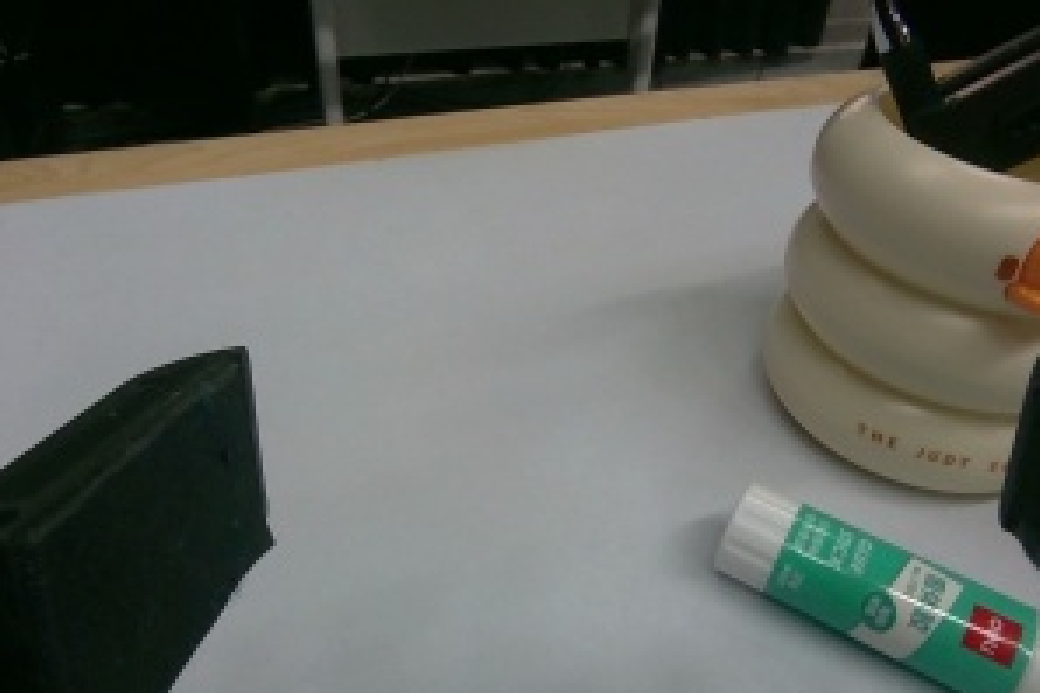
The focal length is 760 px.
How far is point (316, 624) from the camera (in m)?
0.187
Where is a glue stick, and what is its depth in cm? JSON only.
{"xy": [1031, 666], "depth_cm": 16.7}
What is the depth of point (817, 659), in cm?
18.7
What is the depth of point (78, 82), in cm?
166.3
